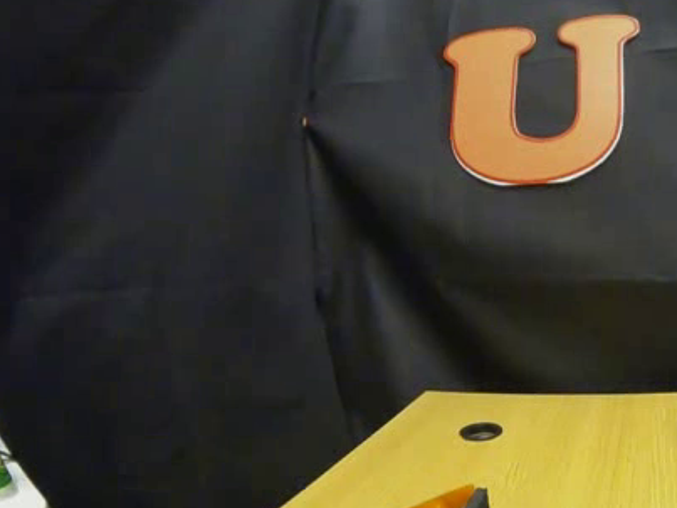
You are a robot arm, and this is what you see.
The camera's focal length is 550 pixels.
What distance is pixel (434, 332) from the camera at (cm)?
The estimated depth of pixel (434, 332) from the camera is 81.4 centimetres.

Is pixel (563, 256) set back farther from the camera than pixel (412, 91)? (Y/N)
N.

How far does the camera sit from pixel (587, 377) (cm)?
Along the camera's viewing axis, pixel (587, 377) is 65.9 centimetres out.

I'd like the distance from the camera to pixel (192, 365). In cm, please.
Pixel (192, 365) sits 75.5 centimetres from the camera.

What is the distance between the camera and pixel (356, 125) (cm)?
In this image, the depth of pixel (356, 125) is roughly 85.0 centimetres.

